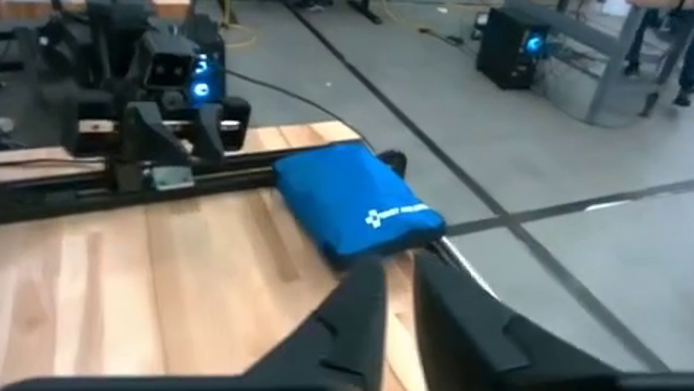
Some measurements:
the spot at pixel <609, 124> z-depth	331.6 centimetres
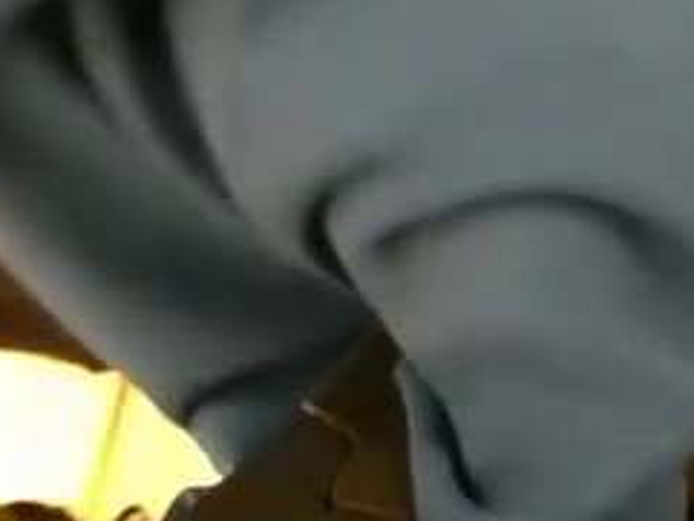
the spot at pixel <577, 338> z-depth	7.2 centimetres
